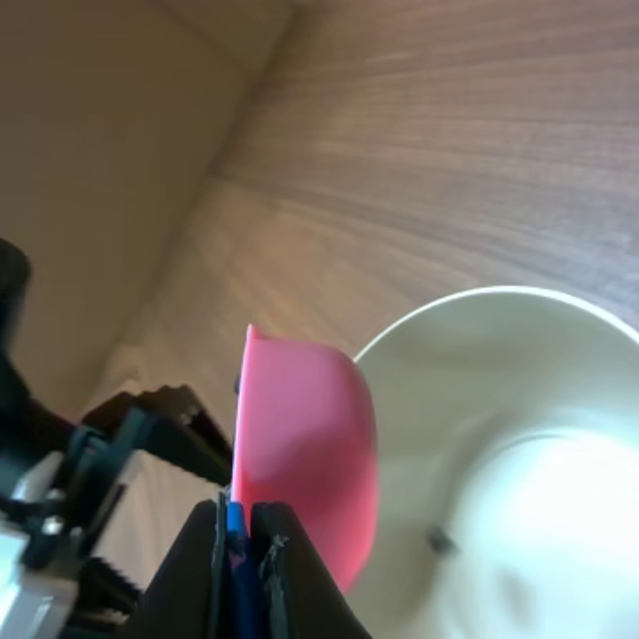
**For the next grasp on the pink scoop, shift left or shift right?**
right

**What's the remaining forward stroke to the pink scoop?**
22 mm

